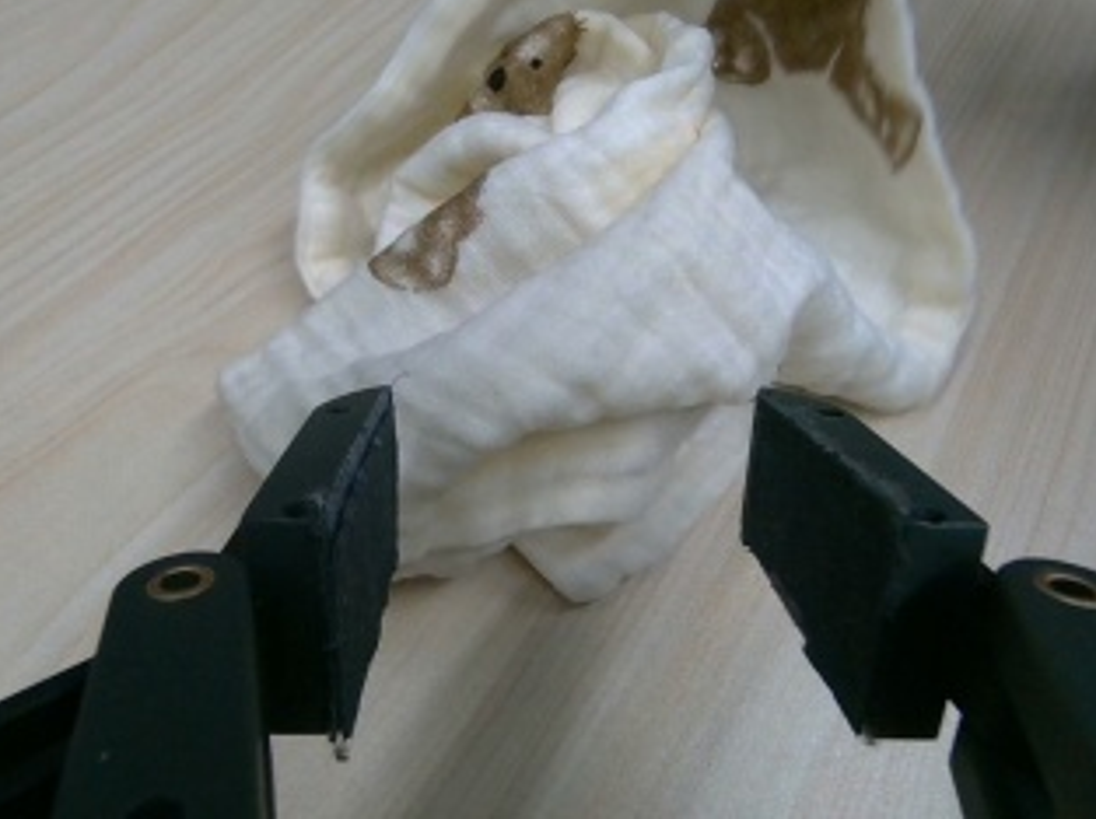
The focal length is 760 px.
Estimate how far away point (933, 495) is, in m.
0.071
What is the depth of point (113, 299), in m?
0.175
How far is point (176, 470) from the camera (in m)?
0.153
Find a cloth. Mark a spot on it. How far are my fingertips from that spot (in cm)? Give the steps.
Where the fingertips would meet: at (573, 450), depth ~ 11.4 cm
Cloth: at (635, 225), depth ~ 11.9 cm
Forward = object depth - fingertip depth = 11.9 - 11.4 = 0.5 cm
Right of the fingertips ~ 1.0 cm
Down from the fingertips ~ -3.5 cm
Total distance = sqrt(forward**2 + right**2 + down**2) = sqrt(0.5**2 + 1.0**2 + (-3.5)**2) = 3.7 cm
